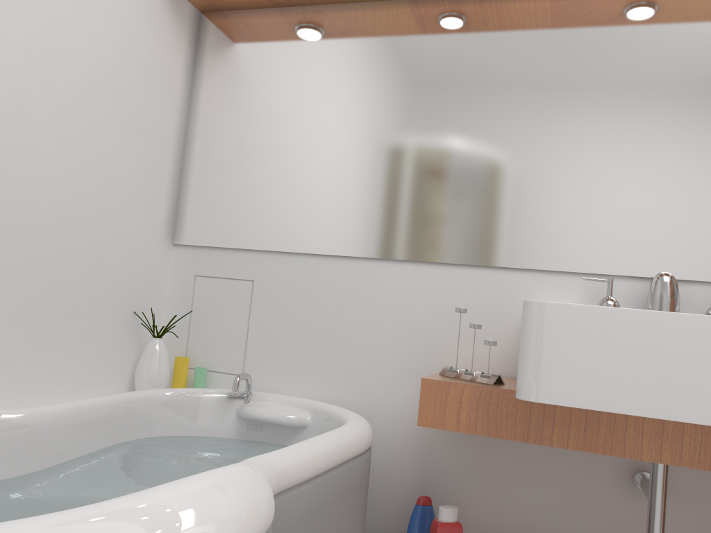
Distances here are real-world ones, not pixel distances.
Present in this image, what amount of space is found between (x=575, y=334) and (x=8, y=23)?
1551 mm

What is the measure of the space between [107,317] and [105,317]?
1 cm

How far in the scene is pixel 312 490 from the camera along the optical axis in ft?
4.20

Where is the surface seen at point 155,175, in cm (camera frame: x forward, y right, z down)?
(214, -70, -31)

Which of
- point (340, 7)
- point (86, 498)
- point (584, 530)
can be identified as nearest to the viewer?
point (86, 498)

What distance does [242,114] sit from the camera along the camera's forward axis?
2227mm

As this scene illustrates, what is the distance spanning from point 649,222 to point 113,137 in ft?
5.37

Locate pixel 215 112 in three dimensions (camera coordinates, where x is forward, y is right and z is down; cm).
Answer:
(226, -51, -57)

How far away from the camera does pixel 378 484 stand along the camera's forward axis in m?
1.95

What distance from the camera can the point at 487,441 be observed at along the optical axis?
1864 mm

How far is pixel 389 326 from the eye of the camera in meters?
1.99

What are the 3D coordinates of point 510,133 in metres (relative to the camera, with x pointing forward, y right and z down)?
(1.93, 0.49, -0.42)

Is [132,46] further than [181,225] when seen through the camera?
No

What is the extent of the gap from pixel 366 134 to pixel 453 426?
3.34 feet

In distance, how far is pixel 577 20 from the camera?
1.90 m

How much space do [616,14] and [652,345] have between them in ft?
3.69

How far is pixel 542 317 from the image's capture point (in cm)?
133

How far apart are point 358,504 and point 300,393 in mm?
579

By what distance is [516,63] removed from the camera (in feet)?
6.38

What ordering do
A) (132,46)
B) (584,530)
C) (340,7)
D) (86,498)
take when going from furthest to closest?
(340,7) → (132,46) → (584,530) → (86,498)

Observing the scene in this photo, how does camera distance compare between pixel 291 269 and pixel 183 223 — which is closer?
pixel 291 269

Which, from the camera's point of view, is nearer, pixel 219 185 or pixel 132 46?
pixel 132 46

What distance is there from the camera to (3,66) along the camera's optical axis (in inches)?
60.5
